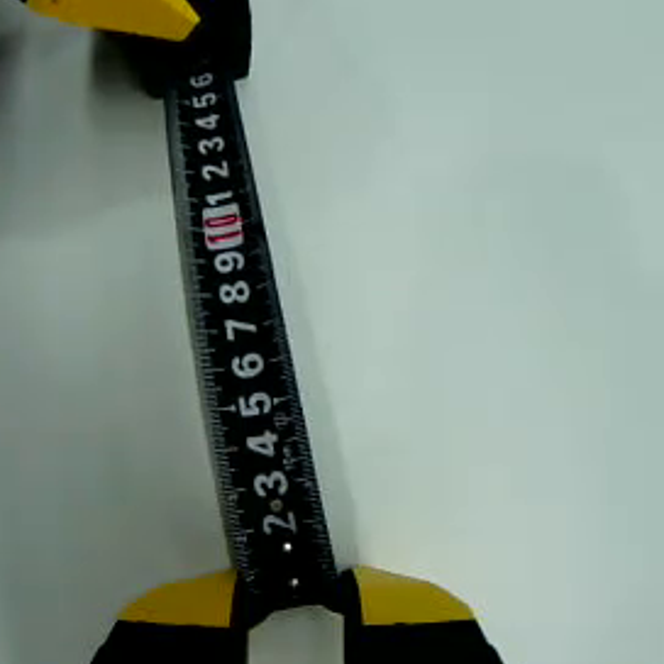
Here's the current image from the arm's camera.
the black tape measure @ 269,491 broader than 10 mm Yes.
